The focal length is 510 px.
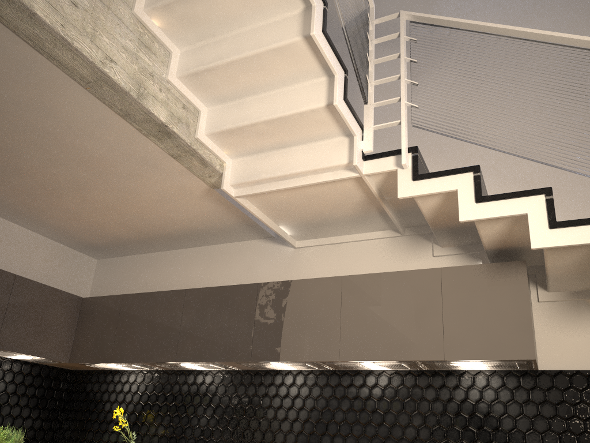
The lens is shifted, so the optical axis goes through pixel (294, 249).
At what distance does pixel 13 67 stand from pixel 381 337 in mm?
2287

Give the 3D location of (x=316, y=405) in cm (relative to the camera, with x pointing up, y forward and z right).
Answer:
(-101, 331, 14)

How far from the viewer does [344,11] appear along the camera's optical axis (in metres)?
2.54

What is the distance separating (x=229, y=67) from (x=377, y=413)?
217 cm

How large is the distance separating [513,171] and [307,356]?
1.78 m

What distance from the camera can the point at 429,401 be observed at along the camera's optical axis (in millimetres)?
3016

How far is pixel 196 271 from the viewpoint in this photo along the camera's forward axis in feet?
13.7

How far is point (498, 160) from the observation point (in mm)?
3372

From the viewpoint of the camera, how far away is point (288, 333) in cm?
320

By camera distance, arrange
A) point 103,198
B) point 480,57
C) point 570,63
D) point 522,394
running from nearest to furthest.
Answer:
point 570,63 → point 480,57 → point 522,394 → point 103,198

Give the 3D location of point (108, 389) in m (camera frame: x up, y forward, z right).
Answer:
(-1.13, 4.13, -1.51)

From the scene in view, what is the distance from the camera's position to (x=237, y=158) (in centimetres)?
309

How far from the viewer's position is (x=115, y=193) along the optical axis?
341 centimetres

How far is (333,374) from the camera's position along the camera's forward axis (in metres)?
3.34

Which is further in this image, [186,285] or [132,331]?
[186,285]

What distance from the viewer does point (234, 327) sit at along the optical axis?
11.1ft

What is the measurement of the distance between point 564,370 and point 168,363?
2.49m

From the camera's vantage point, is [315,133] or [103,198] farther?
[103,198]

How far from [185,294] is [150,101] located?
5.16 ft

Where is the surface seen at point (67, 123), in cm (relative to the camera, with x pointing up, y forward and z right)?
(66, 267, -119)

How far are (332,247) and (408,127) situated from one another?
1.05 meters

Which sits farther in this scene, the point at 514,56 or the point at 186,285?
the point at 186,285

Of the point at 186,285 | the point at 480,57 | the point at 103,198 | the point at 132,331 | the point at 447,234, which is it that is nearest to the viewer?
the point at 480,57
